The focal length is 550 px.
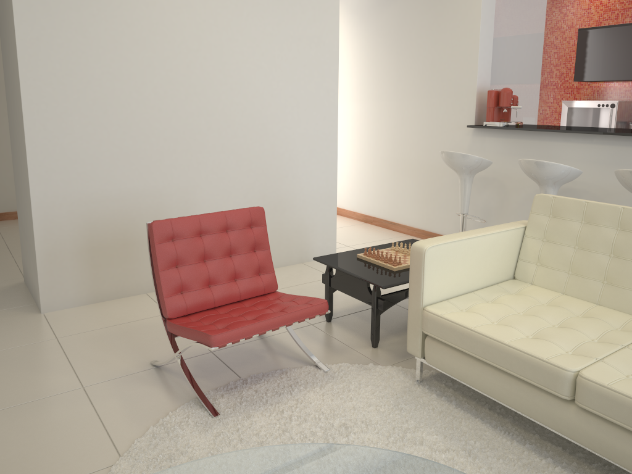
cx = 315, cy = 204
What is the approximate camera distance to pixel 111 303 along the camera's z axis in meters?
3.88

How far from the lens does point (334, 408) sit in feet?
8.41

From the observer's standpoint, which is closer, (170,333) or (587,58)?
(170,333)

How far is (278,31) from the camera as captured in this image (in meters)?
4.38

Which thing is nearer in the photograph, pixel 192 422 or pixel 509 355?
pixel 509 355

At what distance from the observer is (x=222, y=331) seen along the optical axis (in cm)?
246

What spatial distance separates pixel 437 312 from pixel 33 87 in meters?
2.81

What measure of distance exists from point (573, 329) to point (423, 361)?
2.38ft

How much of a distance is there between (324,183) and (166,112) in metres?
1.56

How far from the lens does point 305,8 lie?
4491mm

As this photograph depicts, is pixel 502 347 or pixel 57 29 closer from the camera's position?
pixel 502 347

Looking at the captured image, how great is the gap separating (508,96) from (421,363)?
9.38 ft

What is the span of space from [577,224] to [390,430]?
1.43 m

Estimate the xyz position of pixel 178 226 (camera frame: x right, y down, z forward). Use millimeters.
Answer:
(-718, 112, 2856)

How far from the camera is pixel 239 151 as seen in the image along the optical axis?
4.35 meters

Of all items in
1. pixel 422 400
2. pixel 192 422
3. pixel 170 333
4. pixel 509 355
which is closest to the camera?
pixel 509 355

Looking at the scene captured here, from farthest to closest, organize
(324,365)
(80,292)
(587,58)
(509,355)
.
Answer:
(587,58)
(80,292)
(324,365)
(509,355)

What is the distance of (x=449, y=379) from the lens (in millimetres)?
2843

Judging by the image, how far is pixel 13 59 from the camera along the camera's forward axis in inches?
138

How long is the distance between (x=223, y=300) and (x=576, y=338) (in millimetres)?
1725

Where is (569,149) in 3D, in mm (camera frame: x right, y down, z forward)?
(2015, -442, 4335)

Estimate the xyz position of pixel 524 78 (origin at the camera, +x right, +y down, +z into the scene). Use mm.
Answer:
(2167, -1314, 5666)

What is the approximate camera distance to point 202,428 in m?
2.40
